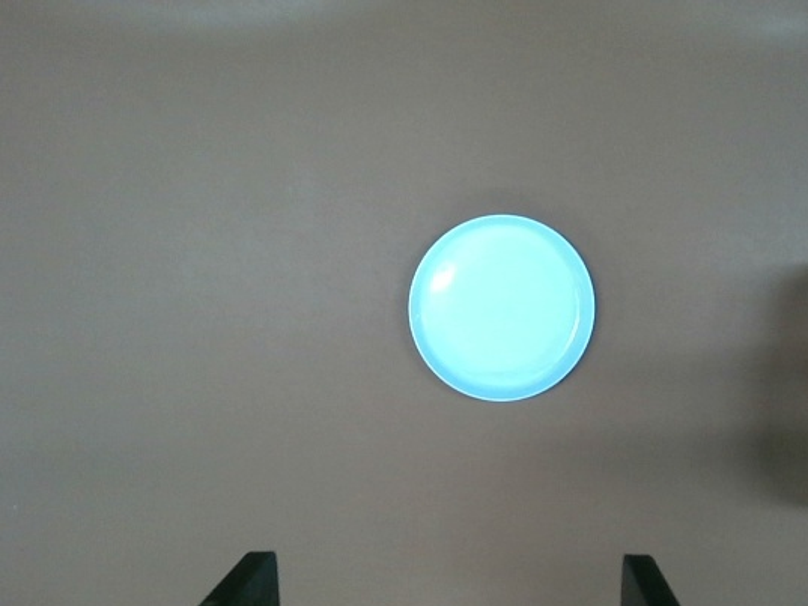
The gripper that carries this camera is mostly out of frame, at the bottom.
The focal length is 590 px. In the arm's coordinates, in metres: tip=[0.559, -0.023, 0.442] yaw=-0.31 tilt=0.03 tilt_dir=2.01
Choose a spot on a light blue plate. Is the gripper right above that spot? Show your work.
Light blue plate: pixel (503, 296)
Where the gripper would land: (485, 400)
Offset right in the image ≈ 0.019 m
Offset up in the image ≈ 0.105 m
Image right, in the arm's axes = (cos(yaw), sin(yaw)) = (cos(-0.31), sin(-0.31)) = (0.952, -0.305)
Image up, in the arm's axes = (-sin(yaw), cos(yaw)) = (0.305, 0.952)
Move = offset right × image right + offset up × image up = 0.019 × (0.952, -0.305) + 0.105 × (0.305, 0.952) = (0.050, 0.094) m
Target = tip + move = (0.559, -0.023) + (0.050, 0.094) = (0.609, 0.071) m
Distance to move = √(0.050² + 0.094²) = 0.106 m
Lined up (within 0.02 m)? 0.106 ≥ 0.02, so no
